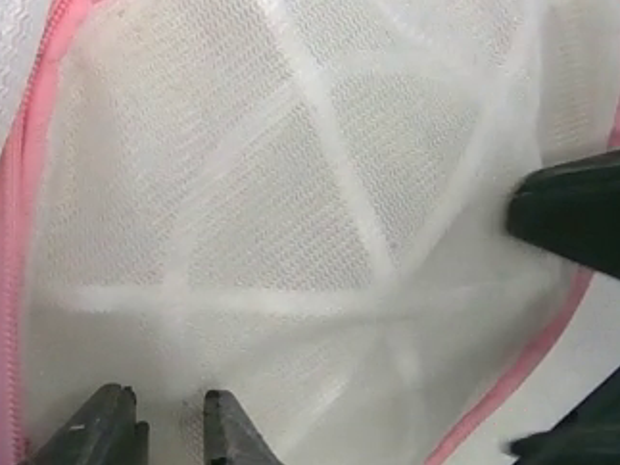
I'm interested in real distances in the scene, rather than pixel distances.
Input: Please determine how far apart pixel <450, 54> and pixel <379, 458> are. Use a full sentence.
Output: As the crow flies, pixel <450, 54> to pixel <379, 458> is 84 millimeters.
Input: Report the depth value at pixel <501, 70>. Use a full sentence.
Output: Pixel <501, 70> appears at a camera distance of 174 millimeters.
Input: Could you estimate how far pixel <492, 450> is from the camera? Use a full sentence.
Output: From where the picture was taken, pixel <492, 450> is about 250 millimeters away.
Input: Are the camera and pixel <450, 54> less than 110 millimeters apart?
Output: No
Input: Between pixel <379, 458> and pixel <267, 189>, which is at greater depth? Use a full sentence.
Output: Out of pixel <379, 458> and pixel <267, 189>, the one further from the camera is pixel <379, 458>.
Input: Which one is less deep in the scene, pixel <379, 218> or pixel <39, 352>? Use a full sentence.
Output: Of pixel <39, 352> and pixel <379, 218>, the one nearer the lens is pixel <39, 352>.
